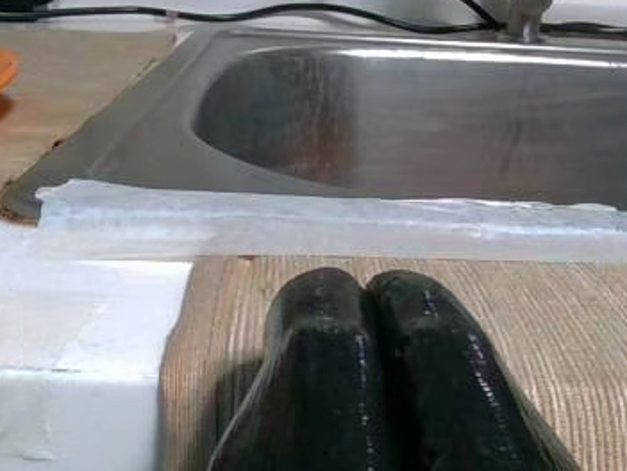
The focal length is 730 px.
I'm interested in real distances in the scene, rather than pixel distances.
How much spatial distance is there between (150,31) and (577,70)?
0.341 meters

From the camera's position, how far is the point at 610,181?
23.26 inches

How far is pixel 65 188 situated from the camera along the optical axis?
7.34 inches

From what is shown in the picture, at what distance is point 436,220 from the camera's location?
177 mm

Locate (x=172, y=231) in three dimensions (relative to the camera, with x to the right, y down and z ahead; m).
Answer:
(-0.033, -0.001, 0.164)

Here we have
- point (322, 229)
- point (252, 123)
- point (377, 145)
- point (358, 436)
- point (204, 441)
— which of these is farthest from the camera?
point (377, 145)

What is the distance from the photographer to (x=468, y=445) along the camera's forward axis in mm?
63

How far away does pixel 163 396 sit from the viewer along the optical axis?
4.49 inches

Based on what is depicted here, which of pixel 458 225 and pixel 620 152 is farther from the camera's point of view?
pixel 620 152

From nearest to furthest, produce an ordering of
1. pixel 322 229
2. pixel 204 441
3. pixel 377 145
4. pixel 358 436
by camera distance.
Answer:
pixel 358 436, pixel 204 441, pixel 322 229, pixel 377 145

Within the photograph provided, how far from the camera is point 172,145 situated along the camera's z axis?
24.9cm

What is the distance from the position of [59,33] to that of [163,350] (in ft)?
1.434

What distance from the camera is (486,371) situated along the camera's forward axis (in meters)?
0.072

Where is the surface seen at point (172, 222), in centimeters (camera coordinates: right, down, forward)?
(-3.4, -0.3, 16.9)

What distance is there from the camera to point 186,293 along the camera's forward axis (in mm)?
139

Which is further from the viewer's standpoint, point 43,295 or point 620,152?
point 620,152

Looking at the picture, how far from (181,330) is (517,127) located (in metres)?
0.501

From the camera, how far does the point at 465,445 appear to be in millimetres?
63

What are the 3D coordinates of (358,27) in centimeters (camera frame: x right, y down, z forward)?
(3.9, -18.5, 63.3)

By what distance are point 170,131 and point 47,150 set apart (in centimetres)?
4.9

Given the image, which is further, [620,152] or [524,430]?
[620,152]
